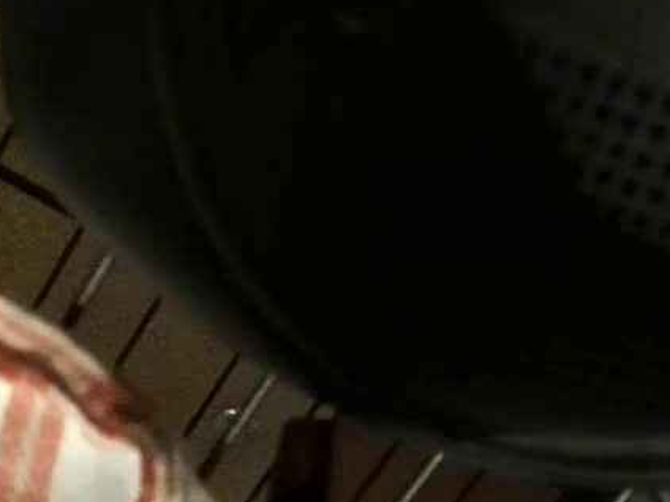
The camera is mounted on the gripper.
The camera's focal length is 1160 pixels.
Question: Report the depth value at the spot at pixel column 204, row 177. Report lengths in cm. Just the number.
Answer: 11.4

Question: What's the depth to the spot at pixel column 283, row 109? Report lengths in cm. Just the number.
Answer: 11.1

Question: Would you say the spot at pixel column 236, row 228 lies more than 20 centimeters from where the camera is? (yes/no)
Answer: No

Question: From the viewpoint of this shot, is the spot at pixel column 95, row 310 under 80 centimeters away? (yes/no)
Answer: Yes

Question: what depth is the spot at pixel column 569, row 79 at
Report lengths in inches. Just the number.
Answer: 4.3

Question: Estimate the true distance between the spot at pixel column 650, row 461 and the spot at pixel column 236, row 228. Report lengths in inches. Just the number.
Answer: 2.1

